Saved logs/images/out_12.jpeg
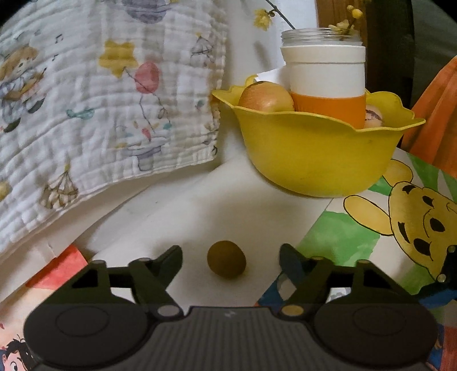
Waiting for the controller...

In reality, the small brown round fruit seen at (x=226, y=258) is three centimetres wide.
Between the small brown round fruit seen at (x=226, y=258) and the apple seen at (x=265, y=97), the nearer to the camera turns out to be the small brown round fruit.
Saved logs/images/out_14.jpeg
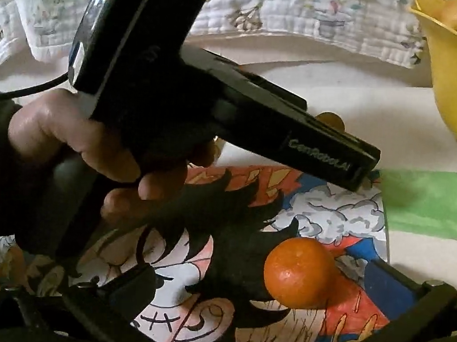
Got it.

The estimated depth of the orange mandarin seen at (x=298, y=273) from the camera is fourteen centimetres.
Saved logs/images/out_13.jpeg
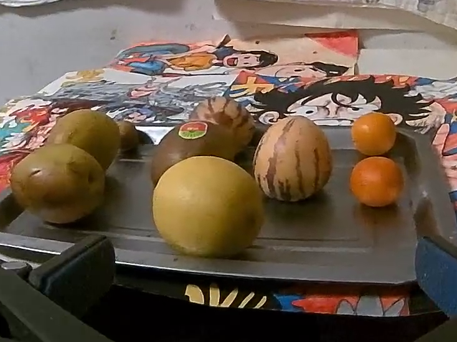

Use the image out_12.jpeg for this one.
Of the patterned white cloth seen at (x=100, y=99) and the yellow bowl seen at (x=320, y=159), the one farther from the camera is the yellow bowl.
